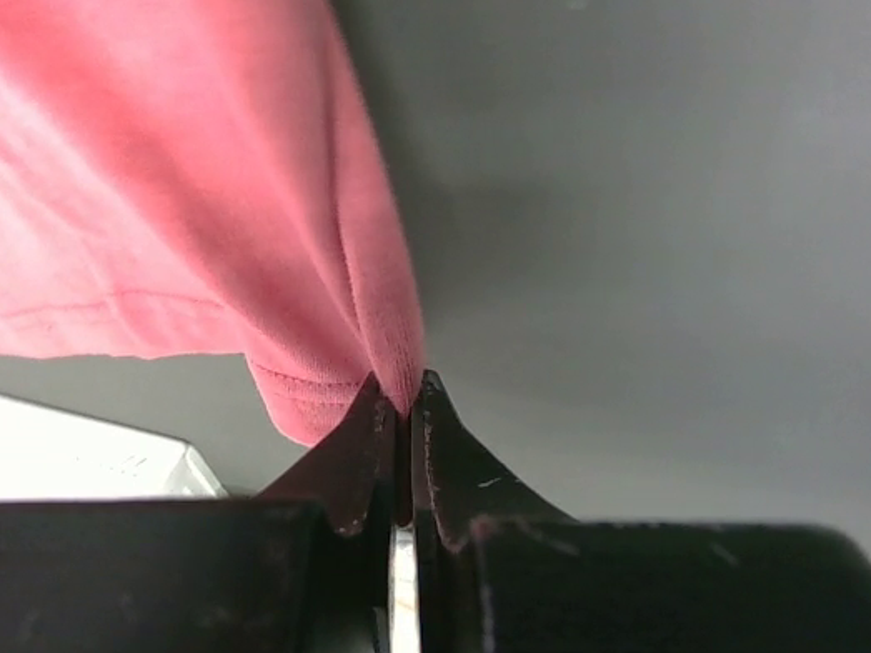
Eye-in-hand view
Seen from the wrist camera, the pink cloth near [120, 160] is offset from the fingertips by 65 mm to the left.
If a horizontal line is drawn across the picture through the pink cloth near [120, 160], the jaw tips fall below it.
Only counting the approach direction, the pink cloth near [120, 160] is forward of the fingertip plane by 37 mm.
